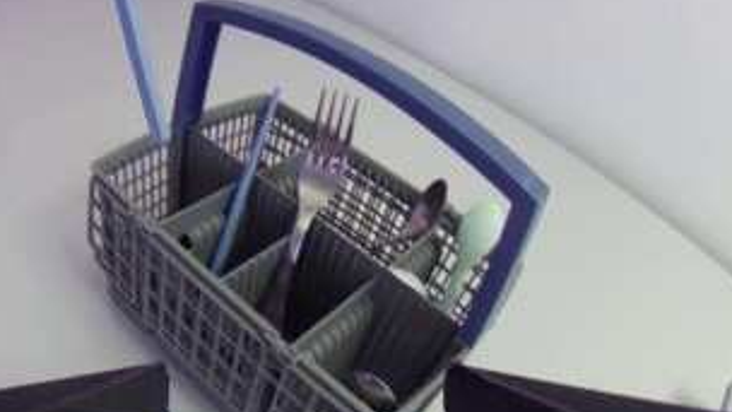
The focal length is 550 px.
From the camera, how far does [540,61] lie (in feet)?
2.35

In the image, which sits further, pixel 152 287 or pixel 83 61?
pixel 83 61

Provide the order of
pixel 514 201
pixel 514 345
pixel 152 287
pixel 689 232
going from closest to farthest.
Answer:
pixel 514 201 < pixel 152 287 < pixel 514 345 < pixel 689 232

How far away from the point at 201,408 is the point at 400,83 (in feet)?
0.76

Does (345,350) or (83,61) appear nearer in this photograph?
(345,350)

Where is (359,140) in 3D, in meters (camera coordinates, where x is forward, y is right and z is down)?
(0.593, -0.006, -0.071)

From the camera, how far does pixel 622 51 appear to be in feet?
2.10

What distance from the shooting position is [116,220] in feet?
0.94

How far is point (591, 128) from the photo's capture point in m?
0.71

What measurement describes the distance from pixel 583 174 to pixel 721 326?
267mm

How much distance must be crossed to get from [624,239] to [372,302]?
1.406 feet

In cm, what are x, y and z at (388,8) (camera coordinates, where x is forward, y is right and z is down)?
(82.8, 4.0, -31.2)

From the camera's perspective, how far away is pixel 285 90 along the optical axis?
2.096 ft

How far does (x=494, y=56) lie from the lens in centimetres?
75.4

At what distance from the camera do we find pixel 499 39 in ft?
2.42

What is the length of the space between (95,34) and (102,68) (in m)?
0.10

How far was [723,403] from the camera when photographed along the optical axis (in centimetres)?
36.8

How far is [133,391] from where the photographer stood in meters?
0.09

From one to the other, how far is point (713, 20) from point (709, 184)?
0.21 meters

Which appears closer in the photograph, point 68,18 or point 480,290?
point 480,290

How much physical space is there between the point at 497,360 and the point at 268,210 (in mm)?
221

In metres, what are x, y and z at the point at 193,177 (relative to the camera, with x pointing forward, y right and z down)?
(0.348, -0.113, -0.020)

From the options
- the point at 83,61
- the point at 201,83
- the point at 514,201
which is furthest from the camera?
the point at 83,61
